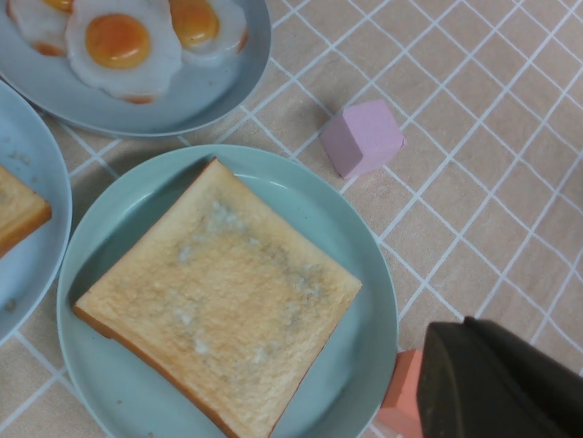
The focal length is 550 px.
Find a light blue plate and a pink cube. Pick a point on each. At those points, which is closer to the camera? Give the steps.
Light blue plate: at (137, 406), depth ≈ 27.5 cm
Pink cube: at (361, 137), depth ≈ 34.2 cm
Compare the depths: 27.5 < 34.2
Closer to the camera: light blue plate
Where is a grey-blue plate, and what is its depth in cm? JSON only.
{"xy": [210, 90], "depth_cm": 36.2}
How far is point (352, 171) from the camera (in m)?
0.355
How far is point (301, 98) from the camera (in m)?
0.383
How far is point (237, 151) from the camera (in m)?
0.329
